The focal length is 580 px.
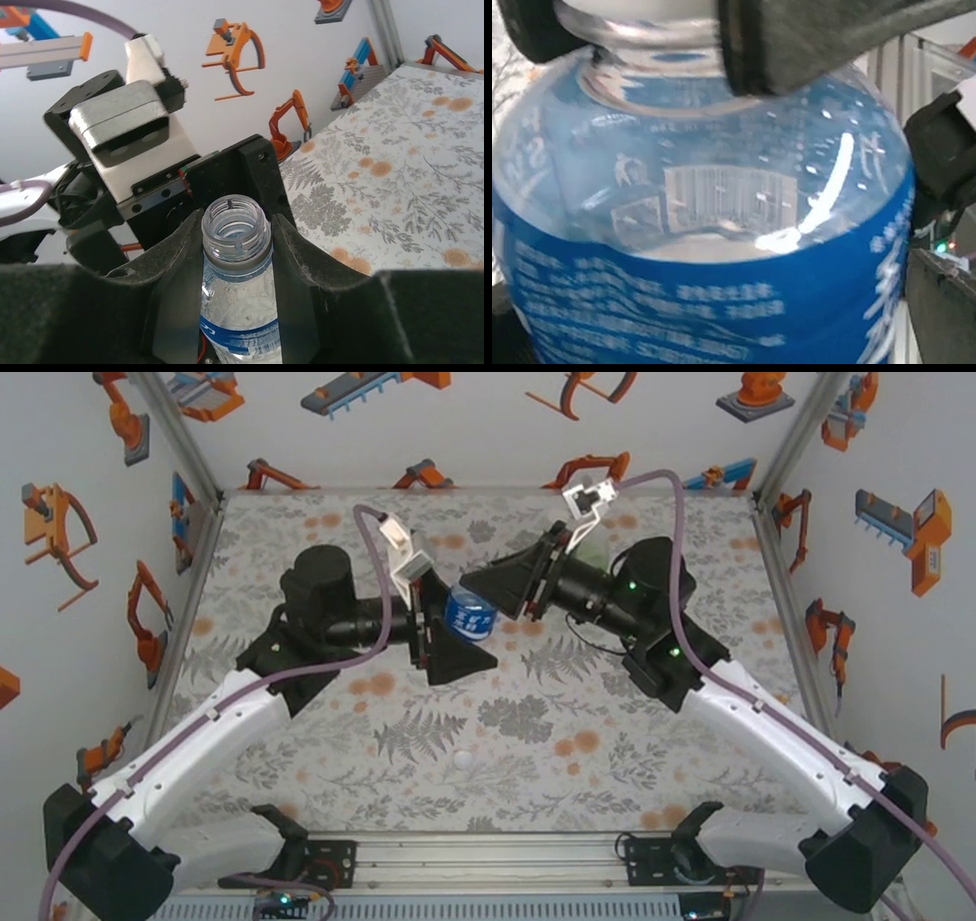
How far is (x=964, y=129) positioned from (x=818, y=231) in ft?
1.442

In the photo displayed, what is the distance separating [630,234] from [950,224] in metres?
0.563

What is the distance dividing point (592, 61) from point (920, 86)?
0.709 meters

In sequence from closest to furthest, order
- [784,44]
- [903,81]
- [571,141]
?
[784,44] → [571,141] → [903,81]

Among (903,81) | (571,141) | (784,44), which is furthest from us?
(903,81)

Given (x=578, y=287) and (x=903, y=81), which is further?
(x=903, y=81)

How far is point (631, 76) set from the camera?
0.075 metres

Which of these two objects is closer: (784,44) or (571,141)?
(784,44)

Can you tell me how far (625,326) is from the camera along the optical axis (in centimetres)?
7.6

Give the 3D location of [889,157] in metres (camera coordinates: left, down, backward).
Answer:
(-0.022, -0.003, -0.081)

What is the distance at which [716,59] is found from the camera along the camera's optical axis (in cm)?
7.2

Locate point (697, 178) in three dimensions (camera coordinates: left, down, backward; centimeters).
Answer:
(0.5, 0.0, -7.2)

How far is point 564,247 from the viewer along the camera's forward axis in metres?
0.072

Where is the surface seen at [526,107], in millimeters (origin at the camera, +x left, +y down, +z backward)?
(29, -10, -81)

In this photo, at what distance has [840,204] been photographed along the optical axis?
0.245ft

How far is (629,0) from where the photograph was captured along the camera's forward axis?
68 mm

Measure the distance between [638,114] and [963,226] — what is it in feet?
1.974

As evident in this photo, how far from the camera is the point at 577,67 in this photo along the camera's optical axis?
0.081m

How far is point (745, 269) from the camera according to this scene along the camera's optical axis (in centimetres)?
6.9

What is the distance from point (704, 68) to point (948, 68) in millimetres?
777

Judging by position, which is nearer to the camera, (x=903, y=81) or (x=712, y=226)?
(x=712, y=226)

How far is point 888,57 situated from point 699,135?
0.720 metres

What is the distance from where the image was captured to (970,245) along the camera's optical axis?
23.84 inches
